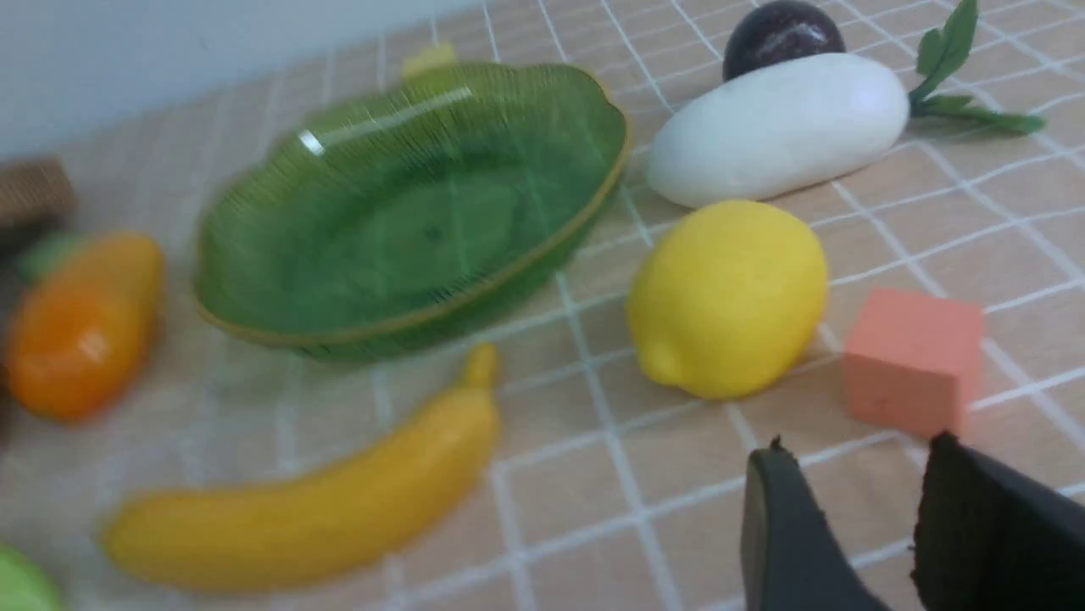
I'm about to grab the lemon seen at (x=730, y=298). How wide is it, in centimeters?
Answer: I'd put it at 6.6 centimeters.
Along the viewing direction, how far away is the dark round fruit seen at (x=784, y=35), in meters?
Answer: I'd estimate 0.389 meters.
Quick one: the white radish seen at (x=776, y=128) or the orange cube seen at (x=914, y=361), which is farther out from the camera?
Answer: The more distant is the white radish.
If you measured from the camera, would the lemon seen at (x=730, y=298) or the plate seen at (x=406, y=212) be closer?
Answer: The lemon is in front.
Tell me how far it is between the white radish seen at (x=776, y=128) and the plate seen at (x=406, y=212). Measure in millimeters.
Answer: Somewhere around 226 millimeters.
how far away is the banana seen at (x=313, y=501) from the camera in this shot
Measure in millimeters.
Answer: Maybe 280 millimeters.
